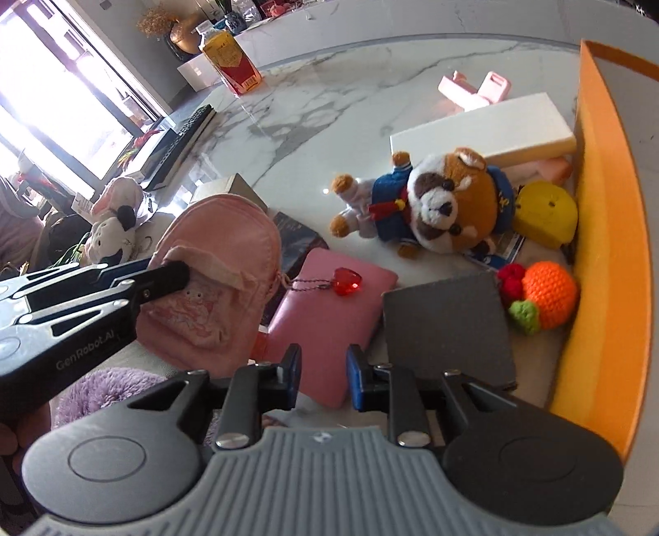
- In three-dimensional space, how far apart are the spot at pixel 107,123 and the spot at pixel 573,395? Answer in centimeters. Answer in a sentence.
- The actual distance between the spot at pixel 107,123 and the spot at pixel 573,395 is close to 282.9 centimeters.
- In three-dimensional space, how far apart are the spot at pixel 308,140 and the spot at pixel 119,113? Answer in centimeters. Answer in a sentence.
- The actual distance between the spot at pixel 308,140 and the spot at pixel 119,113 is close to 245.5 centimeters.
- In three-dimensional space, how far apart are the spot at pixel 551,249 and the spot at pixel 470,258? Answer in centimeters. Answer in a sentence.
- The actual distance between the spot at pixel 551,249 and the spot at pixel 470,258 is close to 6.7 centimeters.
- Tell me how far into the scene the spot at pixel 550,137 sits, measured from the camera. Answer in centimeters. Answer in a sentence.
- In this image, the depth of the spot at pixel 550,137 is roughly 16.4 centimeters.
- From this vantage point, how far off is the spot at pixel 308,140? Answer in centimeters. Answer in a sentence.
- From where the picture was taken, the spot at pixel 308,140 is about 34.6 centimeters away.
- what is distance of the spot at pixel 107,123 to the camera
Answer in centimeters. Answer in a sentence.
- As far as I can tell, the spot at pixel 107,123 is 177.6 centimeters from the camera.
